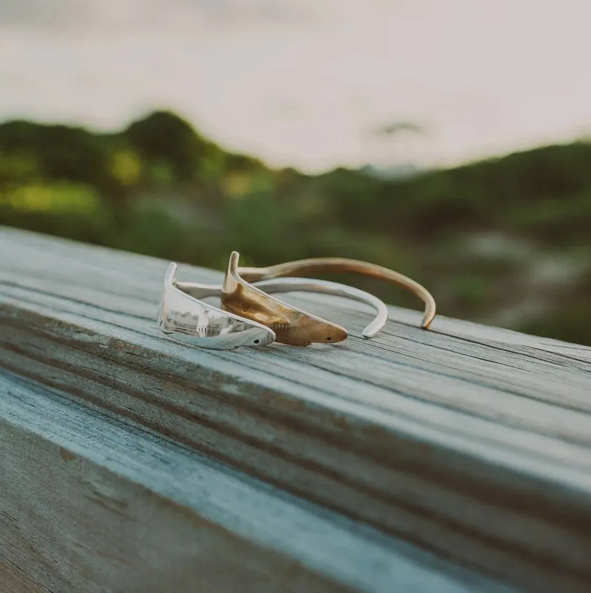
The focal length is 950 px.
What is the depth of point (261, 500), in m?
0.160
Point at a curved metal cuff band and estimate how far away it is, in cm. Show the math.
Position in the image: (302, 287)
Edges: (174, 283), (385, 306)
Apparent size = sqrt((385 - 174)^2 + (306 - 283)^2) = 212 px
Real size ≈ 5.7 cm
Depth = focal length * real size / apparent size = 950 * 5.7 / 212 = 25.5 cm
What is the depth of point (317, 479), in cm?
16.0
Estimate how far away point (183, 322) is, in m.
0.197
